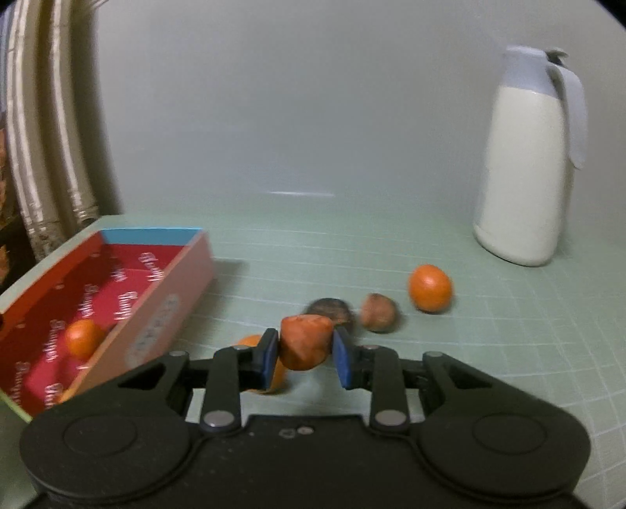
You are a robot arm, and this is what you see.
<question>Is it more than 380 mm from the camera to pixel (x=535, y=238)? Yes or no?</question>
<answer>No</answer>
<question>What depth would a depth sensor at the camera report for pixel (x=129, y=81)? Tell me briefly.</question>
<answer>Roughly 415 mm.</answer>
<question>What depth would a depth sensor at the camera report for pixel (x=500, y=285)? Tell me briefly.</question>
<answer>Somewhere near 263 mm.</answer>
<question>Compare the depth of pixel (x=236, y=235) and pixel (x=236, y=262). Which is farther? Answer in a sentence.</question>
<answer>It's pixel (x=236, y=235).</answer>
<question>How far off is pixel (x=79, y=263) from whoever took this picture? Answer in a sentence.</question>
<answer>The depth is 268 mm.</answer>
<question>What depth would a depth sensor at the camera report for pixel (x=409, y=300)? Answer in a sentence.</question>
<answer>The depth is 258 mm.</answer>
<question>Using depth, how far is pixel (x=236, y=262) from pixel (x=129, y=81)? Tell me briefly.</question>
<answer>approx 463 mm</answer>
